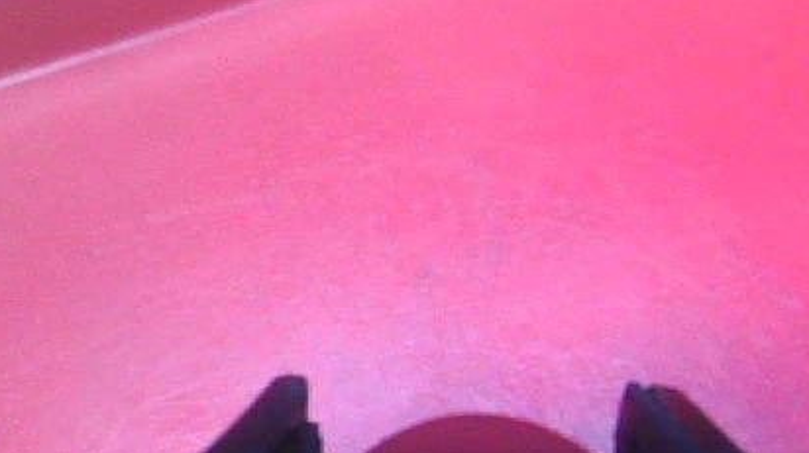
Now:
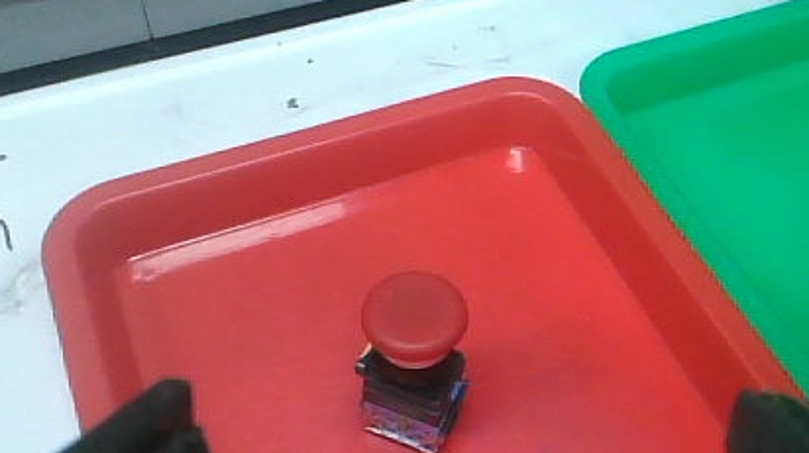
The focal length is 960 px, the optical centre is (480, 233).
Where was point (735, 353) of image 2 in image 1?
out of view
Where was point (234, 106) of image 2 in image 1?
out of view
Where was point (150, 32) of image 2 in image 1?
out of view
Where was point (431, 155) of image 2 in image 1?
out of view
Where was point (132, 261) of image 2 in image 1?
out of view
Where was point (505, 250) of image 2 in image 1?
[705, 125]
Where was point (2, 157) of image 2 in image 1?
out of view
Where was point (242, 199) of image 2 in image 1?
out of view
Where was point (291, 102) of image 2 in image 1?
out of view
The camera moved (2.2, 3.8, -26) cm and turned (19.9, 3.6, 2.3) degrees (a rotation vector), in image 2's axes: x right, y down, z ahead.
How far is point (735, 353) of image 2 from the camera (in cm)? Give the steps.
Match in image 1: out of view, so can't triangulate
Depth ~ 39.1 cm
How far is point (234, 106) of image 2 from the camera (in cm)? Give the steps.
Match in image 1: out of view, so can't triangulate
Depth ~ 51.4 cm
